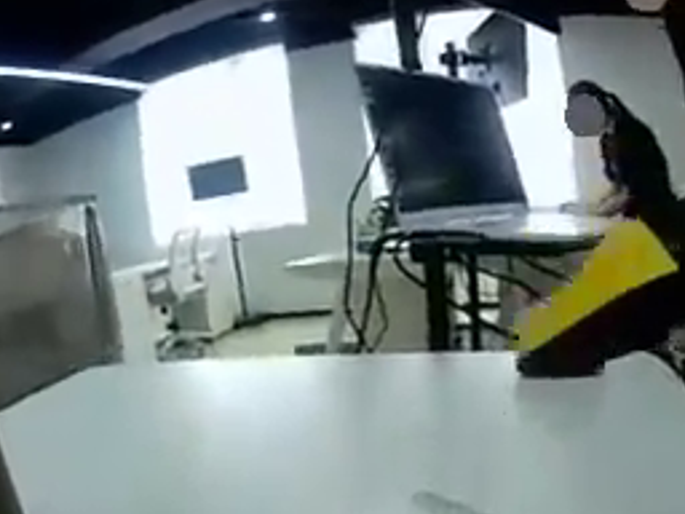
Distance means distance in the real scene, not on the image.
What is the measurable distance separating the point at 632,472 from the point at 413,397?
0.236 metres

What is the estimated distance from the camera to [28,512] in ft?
1.175

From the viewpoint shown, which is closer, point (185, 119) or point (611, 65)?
point (611, 65)

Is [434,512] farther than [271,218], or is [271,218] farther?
[271,218]

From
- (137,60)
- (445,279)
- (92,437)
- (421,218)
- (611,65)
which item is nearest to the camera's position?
(92,437)

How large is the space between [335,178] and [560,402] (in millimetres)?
4345

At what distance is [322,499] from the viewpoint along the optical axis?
1.129 feet

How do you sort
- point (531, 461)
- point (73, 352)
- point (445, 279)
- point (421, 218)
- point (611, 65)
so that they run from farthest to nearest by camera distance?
1. point (611, 65)
2. point (445, 279)
3. point (421, 218)
4. point (531, 461)
5. point (73, 352)

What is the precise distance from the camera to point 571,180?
4165 mm

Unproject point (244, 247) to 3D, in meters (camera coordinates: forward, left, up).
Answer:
(4.854, 0.836, 0.096)

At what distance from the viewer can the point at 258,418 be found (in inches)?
20.07

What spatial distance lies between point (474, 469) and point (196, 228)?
4671mm

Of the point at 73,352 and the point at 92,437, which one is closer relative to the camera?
the point at 73,352

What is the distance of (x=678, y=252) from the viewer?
12.4 centimetres

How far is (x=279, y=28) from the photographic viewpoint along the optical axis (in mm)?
4660

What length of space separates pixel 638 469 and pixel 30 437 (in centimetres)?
59.3

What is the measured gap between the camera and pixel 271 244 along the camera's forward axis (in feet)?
15.776

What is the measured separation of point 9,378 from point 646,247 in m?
0.179

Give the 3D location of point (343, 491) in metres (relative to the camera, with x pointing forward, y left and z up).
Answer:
(0.351, -0.001, -0.154)

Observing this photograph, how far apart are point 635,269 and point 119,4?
14.715 feet

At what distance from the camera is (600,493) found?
301 mm

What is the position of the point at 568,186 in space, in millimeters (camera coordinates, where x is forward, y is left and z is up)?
(4169, -1733, 626)

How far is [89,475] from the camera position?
42.2 centimetres
